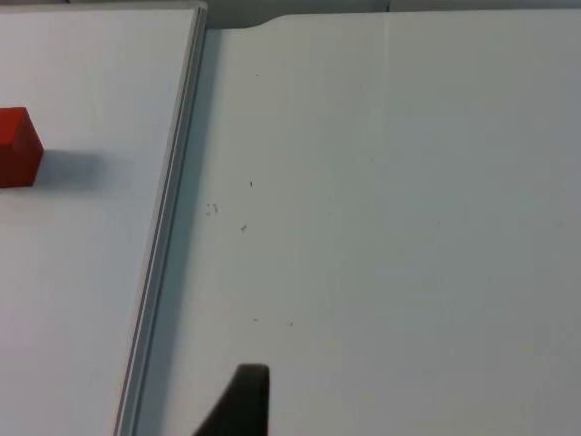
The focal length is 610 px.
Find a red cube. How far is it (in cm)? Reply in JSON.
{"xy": [7, 146], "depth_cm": 50.6}
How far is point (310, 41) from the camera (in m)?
0.687
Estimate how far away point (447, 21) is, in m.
0.699
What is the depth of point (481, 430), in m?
0.392
